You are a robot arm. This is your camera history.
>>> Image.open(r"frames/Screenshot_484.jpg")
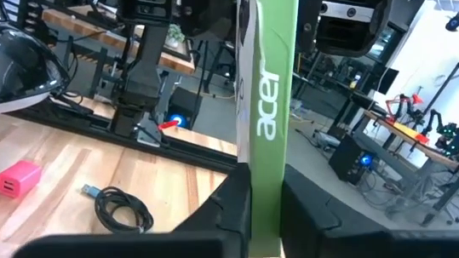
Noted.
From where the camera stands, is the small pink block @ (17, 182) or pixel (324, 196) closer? That would be pixel (324, 196).
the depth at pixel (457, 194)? It's roughly 112 in from the lens.
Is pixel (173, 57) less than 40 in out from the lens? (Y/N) N
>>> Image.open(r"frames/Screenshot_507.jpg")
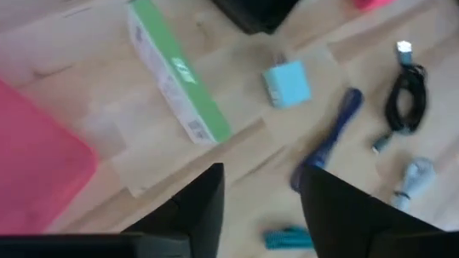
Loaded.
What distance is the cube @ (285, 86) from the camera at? Its depth is about 11 in.
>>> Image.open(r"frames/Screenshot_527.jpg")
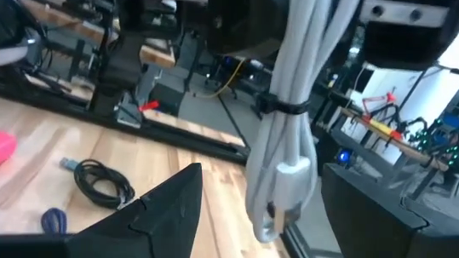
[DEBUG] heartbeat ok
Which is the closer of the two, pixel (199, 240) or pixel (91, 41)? Pixel (199, 240) is closer to the camera.
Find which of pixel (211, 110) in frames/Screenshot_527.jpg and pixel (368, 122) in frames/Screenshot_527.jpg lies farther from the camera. The farther one is pixel (211, 110) in frames/Screenshot_527.jpg.
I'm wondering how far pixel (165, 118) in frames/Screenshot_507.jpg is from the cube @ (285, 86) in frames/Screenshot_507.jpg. ~5 in
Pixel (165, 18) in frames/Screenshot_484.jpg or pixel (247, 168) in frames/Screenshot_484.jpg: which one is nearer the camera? Pixel (247, 168) in frames/Screenshot_484.jpg.
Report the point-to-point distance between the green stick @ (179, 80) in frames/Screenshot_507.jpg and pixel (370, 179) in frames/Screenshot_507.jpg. ~11 in
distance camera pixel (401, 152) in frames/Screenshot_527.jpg The depth is 112 in.
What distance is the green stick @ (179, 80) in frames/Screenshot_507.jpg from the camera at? 8 in.
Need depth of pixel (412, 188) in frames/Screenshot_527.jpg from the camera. Its depth is about 121 in.
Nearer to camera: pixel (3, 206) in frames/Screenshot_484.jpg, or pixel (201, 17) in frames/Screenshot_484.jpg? Should be pixel (201, 17) in frames/Screenshot_484.jpg.
